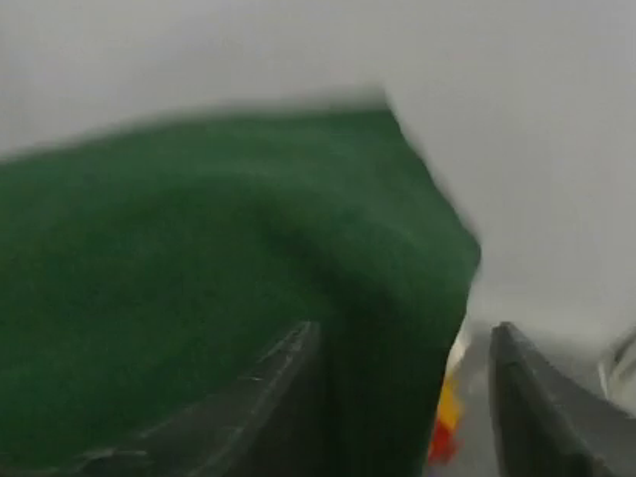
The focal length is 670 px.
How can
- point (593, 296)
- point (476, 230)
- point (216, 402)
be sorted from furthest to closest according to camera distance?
point (593, 296)
point (476, 230)
point (216, 402)

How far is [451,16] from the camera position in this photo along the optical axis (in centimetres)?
43.5

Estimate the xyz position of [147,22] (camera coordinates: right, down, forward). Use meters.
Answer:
(-0.112, -0.144, 0.468)

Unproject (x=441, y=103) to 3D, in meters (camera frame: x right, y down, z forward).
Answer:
(0.091, -0.099, 0.484)

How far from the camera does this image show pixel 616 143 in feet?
1.597

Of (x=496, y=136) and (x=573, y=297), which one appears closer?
(x=496, y=136)

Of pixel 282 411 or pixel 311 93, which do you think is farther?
pixel 311 93

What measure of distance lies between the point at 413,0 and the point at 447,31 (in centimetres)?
3.2

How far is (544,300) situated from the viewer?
62.6 centimetres

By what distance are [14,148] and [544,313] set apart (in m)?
0.488

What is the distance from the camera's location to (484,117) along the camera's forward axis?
1.595 ft

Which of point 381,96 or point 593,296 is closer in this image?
point 381,96

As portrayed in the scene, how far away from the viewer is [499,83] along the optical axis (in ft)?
1.527

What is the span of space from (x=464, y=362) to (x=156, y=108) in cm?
33.4

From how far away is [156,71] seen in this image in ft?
1.623

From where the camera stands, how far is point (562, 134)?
0.489 meters

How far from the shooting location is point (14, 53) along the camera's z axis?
1.637ft

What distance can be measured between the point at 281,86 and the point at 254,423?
421 millimetres

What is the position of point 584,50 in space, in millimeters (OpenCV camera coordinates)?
(182, -129, 437)

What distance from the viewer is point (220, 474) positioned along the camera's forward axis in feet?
0.245

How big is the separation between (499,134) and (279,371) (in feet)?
1.386

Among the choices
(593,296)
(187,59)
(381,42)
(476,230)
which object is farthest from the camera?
(593,296)

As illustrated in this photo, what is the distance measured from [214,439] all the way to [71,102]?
0.485 meters
